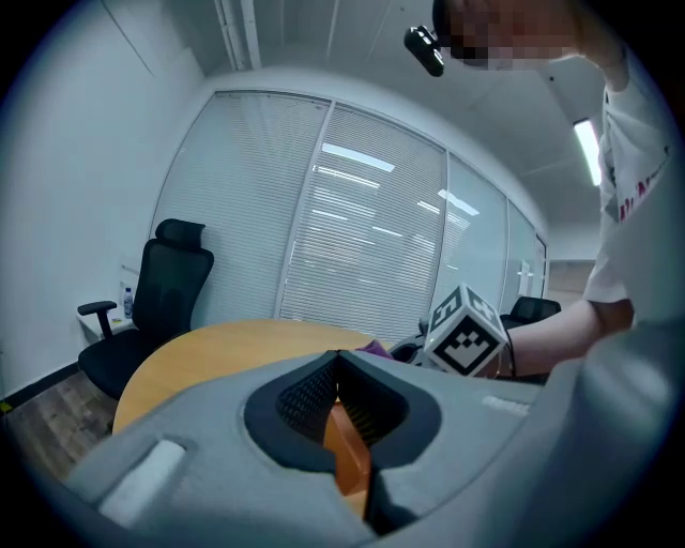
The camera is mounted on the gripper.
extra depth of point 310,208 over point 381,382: 95.1 centimetres.
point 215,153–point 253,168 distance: 37.3 centimetres.
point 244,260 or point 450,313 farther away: Point 244,260.
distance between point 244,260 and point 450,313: 111.2 centimetres.
